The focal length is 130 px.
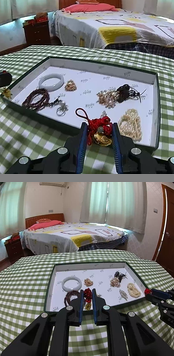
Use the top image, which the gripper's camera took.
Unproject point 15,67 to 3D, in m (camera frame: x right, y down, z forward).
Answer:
(-0.282, -0.081, 0.446)

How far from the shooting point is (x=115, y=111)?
0.244 metres

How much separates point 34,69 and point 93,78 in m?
0.175

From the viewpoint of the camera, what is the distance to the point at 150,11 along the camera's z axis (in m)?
1.649

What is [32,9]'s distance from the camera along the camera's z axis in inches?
75.94

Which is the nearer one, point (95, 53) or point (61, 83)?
point (61, 83)

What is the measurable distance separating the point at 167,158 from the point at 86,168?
13.1 cm

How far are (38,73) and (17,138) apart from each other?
0.709 ft

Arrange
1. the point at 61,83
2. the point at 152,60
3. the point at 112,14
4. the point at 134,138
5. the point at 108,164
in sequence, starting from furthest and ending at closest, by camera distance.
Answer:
the point at 112,14 → the point at 152,60 → the point at 61,83 → the point at 134,138 → the point at 108,164

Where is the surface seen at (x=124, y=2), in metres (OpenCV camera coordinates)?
(0.761, -1.874, 2.303)

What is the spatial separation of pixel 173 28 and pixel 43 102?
4.166ft

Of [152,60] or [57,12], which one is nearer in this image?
[152,60]

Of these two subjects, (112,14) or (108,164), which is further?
(112,14)

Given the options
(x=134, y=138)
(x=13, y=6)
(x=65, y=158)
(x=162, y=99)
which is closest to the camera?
(x=65, y=158)

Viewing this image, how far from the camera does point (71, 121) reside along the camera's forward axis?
0.231m

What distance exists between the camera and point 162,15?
143.6cm

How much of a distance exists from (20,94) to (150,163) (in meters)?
0.327

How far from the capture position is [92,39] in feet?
2.072

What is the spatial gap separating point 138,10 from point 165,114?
8.103 ft

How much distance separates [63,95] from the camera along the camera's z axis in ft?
0.957

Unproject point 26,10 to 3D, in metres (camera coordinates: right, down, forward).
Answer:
(-1.148, -1.415, 1.892)

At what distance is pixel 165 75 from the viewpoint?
1.086 feet

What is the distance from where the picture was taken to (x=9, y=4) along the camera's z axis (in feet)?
5.422
